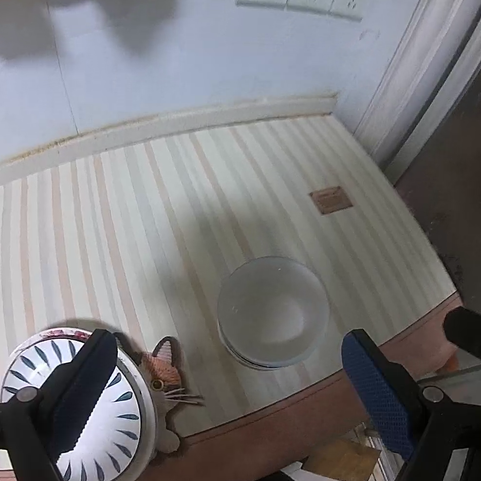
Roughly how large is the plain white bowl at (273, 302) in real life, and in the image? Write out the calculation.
True size ≈ 11.4 cm
Opposite edges: (218, 322), (328, 301)
Size in the image = √((328 - 218)² + (322 - 301)²) = 112 px
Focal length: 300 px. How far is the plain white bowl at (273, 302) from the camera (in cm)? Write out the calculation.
Distance from the camera = focal length × true size / size in the image = 300 × 11.4 / 112 = 30.5 cm
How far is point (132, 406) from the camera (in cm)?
27.5
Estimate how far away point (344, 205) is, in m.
0.492
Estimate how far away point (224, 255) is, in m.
0.419
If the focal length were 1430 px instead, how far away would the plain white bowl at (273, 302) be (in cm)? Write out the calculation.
Distance from the camera = focal length × true size / size in the image = 1430 × 11.4 / 112 = 145.6 cm
